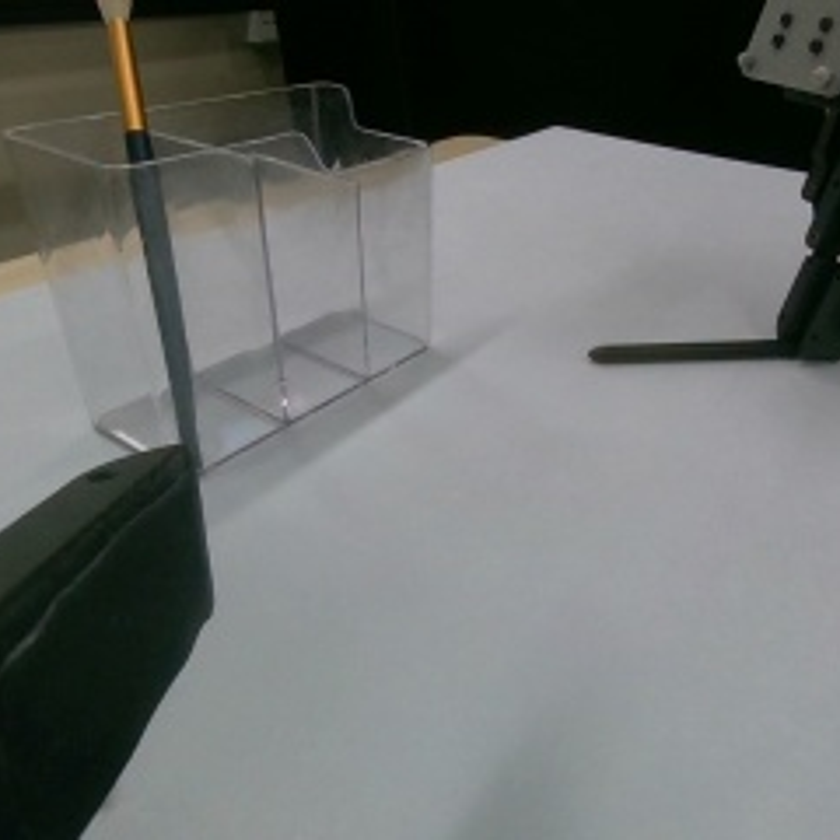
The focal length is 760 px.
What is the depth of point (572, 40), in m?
1.296
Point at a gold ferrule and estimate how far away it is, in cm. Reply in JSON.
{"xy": [120, 43], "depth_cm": 23.8}
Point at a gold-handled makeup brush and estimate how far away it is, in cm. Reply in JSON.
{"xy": [148, 197], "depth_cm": 19.8}
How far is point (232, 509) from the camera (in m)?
0.235
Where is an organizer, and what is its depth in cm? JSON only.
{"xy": [295, 190], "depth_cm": 23.7}
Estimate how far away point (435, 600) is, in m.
0.207
